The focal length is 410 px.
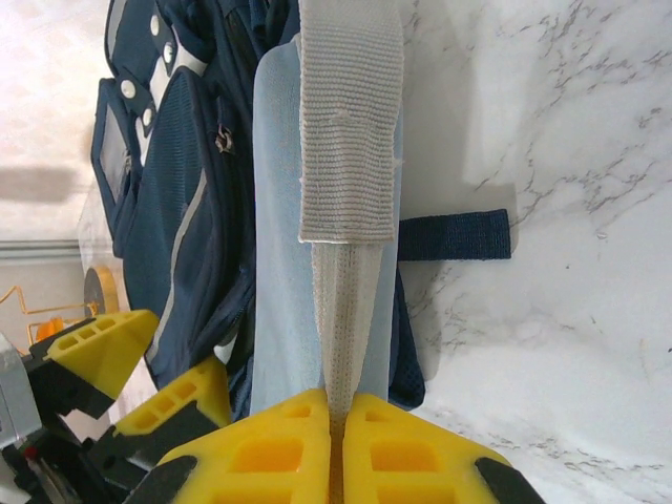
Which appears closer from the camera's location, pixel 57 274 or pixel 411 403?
pixel 411 403

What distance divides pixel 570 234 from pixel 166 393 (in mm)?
207

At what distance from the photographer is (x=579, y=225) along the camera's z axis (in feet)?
0.566

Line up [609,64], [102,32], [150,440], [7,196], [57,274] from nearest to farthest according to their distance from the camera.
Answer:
[609,64] → [150,440] → [102,32] → [7,196] → [57,274]

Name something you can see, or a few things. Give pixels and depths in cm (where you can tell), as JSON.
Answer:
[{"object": "grey-white webbing strap", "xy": [347, 158], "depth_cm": 8.4}, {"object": "pale blue case", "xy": [278, 264]}]

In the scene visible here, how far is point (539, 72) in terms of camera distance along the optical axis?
18.1cm

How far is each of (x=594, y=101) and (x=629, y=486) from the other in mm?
155

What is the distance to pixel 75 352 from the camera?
0.805 ft

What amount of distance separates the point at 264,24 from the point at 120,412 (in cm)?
70.4

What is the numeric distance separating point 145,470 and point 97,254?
27.00 inches

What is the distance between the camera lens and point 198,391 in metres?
0.215

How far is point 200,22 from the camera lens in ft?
0.849

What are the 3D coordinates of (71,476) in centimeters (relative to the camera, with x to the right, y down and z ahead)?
(-12.7, 10.6, 19.7)

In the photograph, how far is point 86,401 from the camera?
0.852 ft

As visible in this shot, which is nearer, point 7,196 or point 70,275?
point 7,196

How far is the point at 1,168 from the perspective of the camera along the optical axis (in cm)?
66.0

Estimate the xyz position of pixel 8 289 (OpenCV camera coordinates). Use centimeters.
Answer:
(-66.6, 6.9, 83.3)

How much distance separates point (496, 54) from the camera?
0.639 feet
